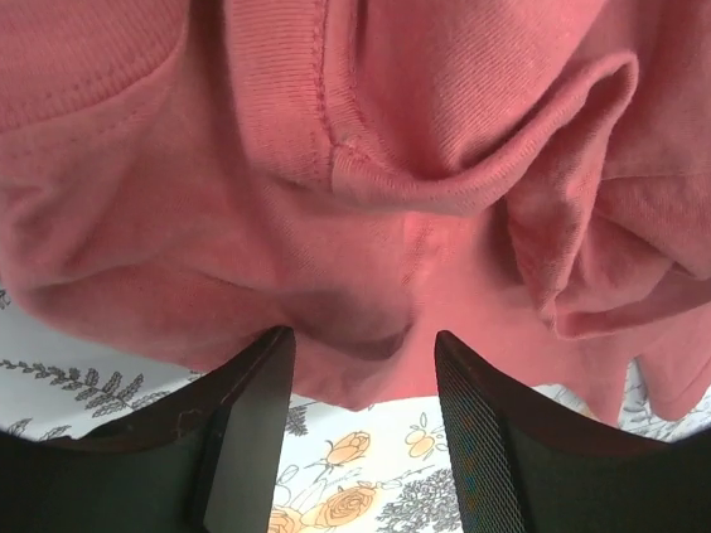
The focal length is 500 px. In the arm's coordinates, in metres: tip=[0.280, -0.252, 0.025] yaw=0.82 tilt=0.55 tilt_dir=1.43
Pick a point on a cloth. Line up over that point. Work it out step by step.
Cloth: at (521, 163)
Spot straight below the gripper: (358, 338)
Error right in the picture ~ 0.015 m
Error up in the picture ~ 0.065 m
Picture right, in the arm's axes = (cos(yaw), sin(yaw)) = (cos(0.82), sin(0.82)) = (0.682, 0.731)
Picture up, in the arm's axes = (-sin(yaw), cos(yaw)) = (-0.731, 0.682)
Move = error right * picture right + error up * picture up = 0.015 * (0.682, 0.731) + 0.065 * (-0.731, 0.682) = (-0.037, 0.055) m
New position = tip + move = (0.280, -0.252) + (-0.037, 0.055) = (0.243, -0.197) m
Length of the move = sqrt((-0.037)**2 + 0.055**2) = 0.066 m
Already lined up (within 0.02 m)? 0.066 >= 0.02, so no
